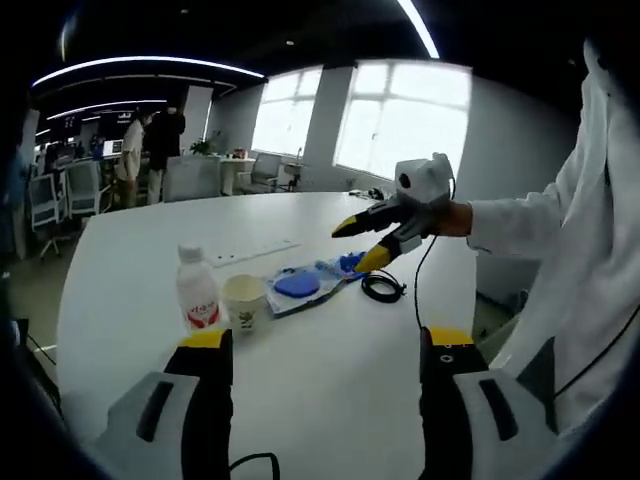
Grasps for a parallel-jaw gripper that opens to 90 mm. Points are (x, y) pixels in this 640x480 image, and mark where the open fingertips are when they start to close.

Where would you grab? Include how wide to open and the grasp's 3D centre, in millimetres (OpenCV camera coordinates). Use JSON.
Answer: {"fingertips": [[218, 300], [270, 300]], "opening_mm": 90, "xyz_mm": [-135, 104, 318]}

